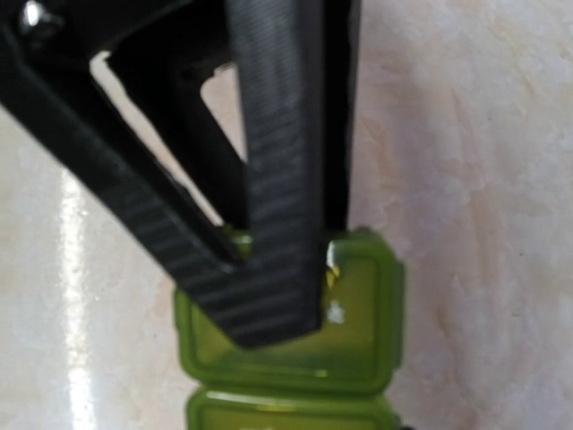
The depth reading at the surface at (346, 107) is 3.6 inches.
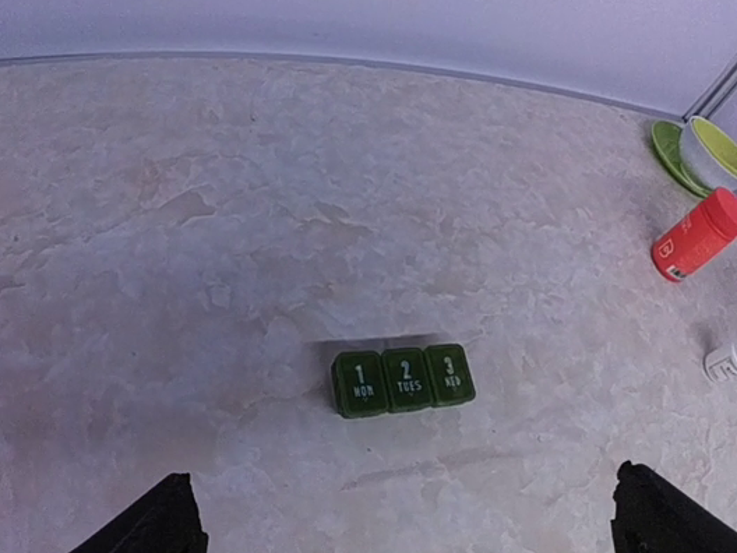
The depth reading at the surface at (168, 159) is 14.5 inches.
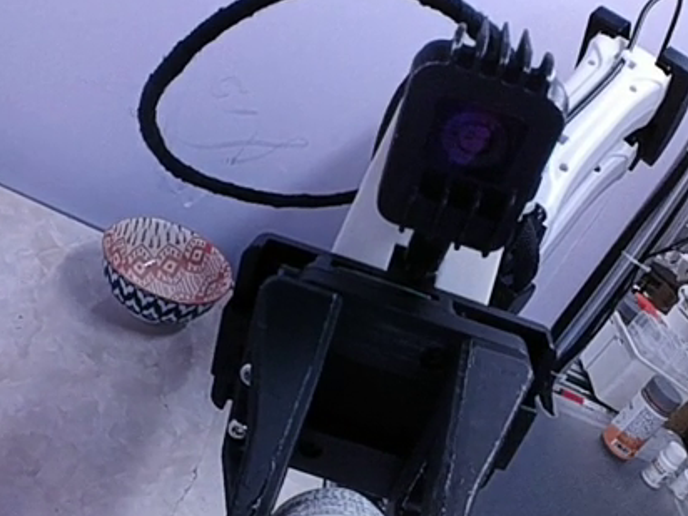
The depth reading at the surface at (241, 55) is 22.4 inches.
